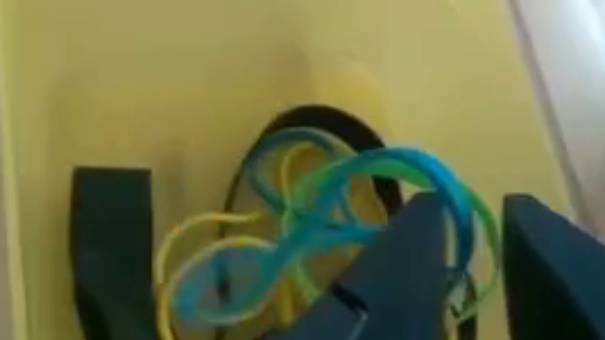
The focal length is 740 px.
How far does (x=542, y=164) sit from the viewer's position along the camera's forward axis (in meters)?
0.187

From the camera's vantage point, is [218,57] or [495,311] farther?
[218,57]

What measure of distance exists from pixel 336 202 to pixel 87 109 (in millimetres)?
77

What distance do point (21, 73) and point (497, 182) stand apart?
123 millimetres

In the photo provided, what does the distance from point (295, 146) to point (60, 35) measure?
71 mm

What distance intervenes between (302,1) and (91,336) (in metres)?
0.105

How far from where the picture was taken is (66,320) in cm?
20.1

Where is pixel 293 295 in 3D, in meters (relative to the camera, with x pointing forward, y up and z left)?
(0.200, -0.033, 0.002)

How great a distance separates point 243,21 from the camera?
221mm

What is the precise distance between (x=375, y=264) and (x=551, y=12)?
0.798 feet

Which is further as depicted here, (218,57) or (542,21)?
(542,21)

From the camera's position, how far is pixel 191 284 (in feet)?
0.641

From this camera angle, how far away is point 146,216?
204 mm

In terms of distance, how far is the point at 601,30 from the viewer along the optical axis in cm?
29.6

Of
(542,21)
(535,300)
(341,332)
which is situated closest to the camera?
(341,332)

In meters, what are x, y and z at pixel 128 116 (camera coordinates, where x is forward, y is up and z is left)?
(0.226, 0.016, 0.050)

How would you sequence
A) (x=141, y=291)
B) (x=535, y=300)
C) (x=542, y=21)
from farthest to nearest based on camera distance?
1. (x=542, y=21)
2. (x=141, y=291)
3. (x=535, y=300)

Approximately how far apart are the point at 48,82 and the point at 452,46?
113 millimetres

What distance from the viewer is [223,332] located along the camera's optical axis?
19.6 centimetres

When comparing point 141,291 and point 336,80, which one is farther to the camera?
point 336,80

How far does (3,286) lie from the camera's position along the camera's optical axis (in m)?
0.204

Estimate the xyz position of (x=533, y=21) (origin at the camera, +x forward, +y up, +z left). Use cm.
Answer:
(28.7, 6.0, -9.4)

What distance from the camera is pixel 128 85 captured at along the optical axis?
227 millimetres
